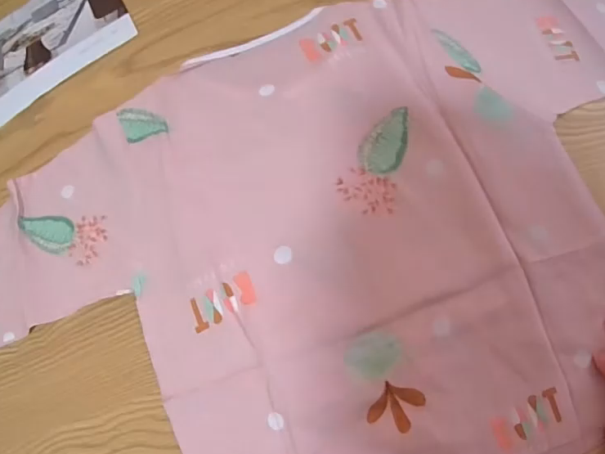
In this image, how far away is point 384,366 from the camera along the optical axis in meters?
0.293

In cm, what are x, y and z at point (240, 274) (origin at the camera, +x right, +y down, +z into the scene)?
(-4.0, 3.1, 32.6)

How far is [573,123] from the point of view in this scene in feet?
1.085

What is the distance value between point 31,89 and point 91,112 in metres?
0.089

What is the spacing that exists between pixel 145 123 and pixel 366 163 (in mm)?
172

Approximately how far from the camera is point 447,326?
297 mm

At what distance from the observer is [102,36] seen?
0.428 m

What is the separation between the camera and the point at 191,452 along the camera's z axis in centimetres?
29.4

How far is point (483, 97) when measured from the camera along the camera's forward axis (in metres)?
0.345

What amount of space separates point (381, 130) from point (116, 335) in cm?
23.4

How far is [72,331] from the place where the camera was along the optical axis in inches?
13.08

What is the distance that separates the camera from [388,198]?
331 mm

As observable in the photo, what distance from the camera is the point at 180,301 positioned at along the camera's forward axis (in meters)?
0.324

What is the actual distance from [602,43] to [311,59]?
24.7 cm

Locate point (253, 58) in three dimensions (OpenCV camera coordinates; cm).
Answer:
(-3.7, -13.6, 38.6)

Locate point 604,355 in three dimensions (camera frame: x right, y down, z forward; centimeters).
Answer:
(19.8, 7.2, 27.6)
